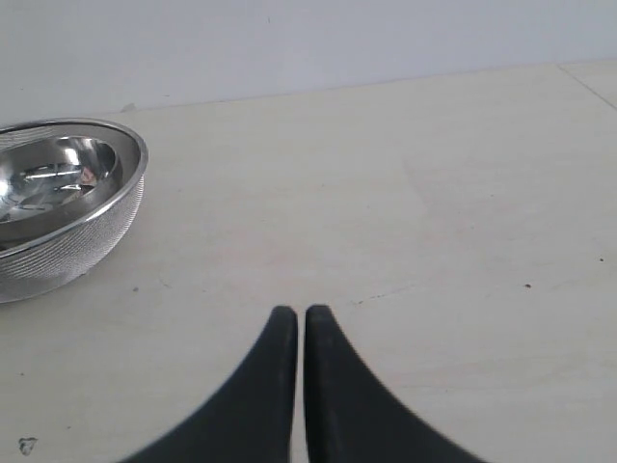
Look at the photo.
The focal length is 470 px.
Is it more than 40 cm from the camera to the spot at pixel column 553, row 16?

Yes

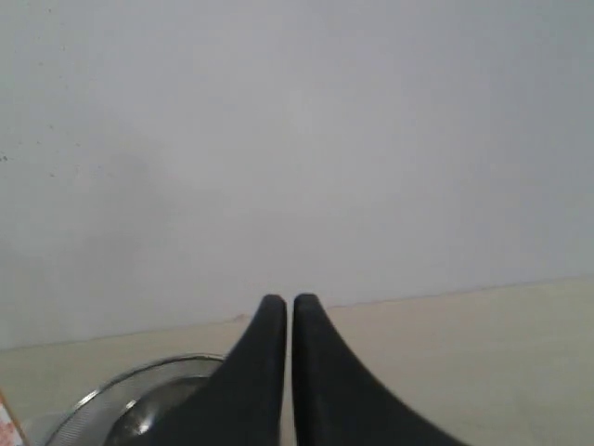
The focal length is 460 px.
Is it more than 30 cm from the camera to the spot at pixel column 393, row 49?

Yes

